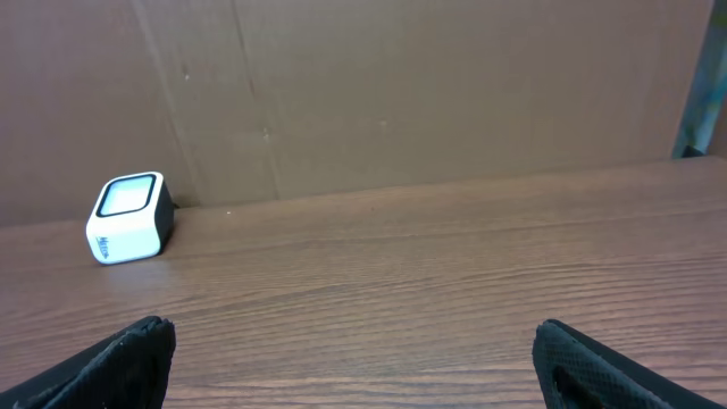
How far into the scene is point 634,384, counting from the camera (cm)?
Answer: about 6.2 cm
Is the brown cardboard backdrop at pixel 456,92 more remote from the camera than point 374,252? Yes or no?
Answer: yes
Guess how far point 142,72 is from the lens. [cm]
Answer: about 56.7 cm
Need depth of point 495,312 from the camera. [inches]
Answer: about 13.7 in
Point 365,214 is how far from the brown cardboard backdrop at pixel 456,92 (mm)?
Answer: about 241 mm
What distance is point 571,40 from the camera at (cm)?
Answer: about 55.1 cm
